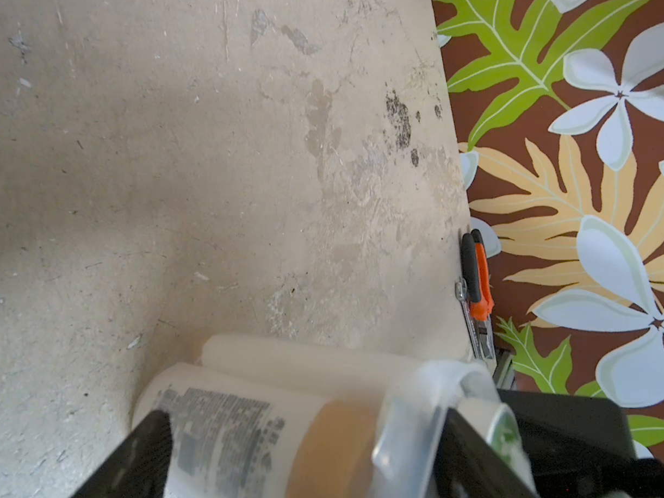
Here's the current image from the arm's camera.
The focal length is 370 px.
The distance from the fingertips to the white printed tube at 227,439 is 0.042 m.
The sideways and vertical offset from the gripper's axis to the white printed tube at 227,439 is 0.026 m to the left and 0.028 m down.
